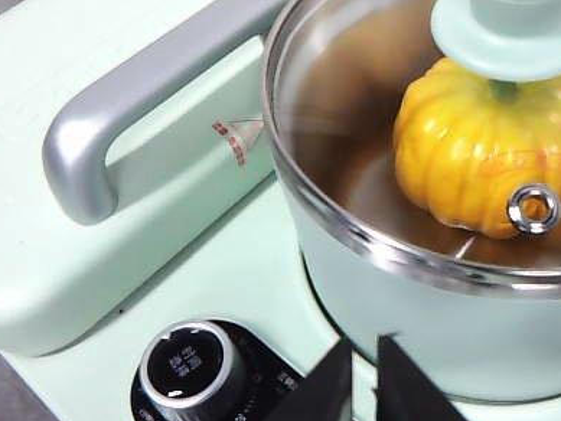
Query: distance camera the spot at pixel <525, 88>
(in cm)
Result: 24.2 cm
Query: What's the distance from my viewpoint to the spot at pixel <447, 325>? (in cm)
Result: 18.7 cm
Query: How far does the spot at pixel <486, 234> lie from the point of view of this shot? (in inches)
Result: 10.1 in
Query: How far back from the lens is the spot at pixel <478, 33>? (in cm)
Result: 18.0 cm
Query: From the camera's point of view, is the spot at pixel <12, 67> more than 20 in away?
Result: no
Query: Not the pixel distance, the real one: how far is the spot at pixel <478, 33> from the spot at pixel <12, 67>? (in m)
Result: 0.232 m
